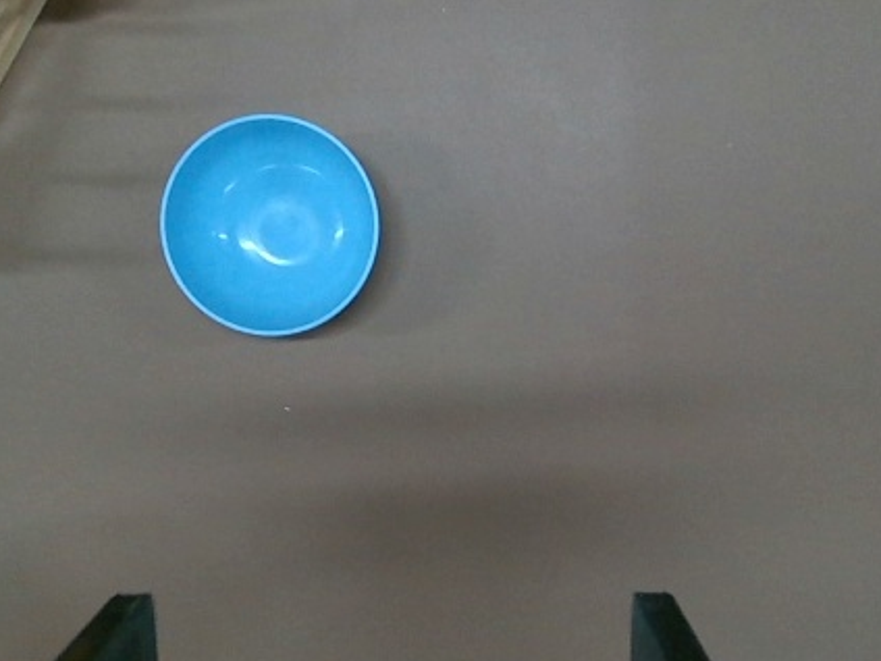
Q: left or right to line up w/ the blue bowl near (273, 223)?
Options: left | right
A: left
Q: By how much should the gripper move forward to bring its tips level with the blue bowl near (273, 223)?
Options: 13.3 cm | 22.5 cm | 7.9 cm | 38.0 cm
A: 38.0 cm
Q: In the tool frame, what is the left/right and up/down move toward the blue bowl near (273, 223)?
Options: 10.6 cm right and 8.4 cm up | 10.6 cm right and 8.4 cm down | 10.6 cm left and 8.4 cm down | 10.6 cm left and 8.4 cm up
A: 10.6 cm left and 8.4 cm up
